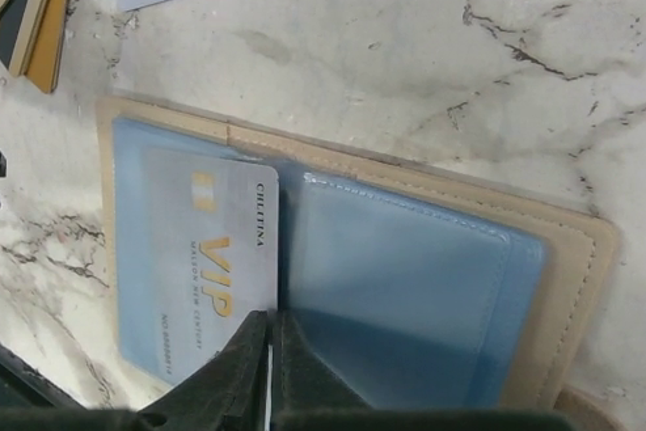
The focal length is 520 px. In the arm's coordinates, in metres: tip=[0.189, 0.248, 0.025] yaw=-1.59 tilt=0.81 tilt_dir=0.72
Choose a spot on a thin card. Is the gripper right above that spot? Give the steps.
Thin card: at (212, 206)
Going straight down, the gripper lands at: (297, 308)
Gap right in the picture ~ -0.021 m
Gap up in the picture ~ 0.032 m
Picture right, in the arm's axes = (cos(yaw), sin(yaw)) = (cos(-1.59), sin(-1.59)) = (-0.019, -1.000)
Picture up, in the arm's axes = (-sin(yaw), cos(yaw)) = (1.000, -0.019)
Move = gap right * picture right + gap up * picture up = -0.021 * (-0.019, -1.000) + 0.032 * (1.000, -0.019) = (0.032, 0.020) m
Target = tip + move = (0.189, 0.248) + (0.032, 0.020) = (0.221, 0.268) m
Length of the move = sqrt(0.032**2 + 0.020**2) = 0.038 m
Lined up (within 0.02 m)? 0.038 >= 0.02, so no
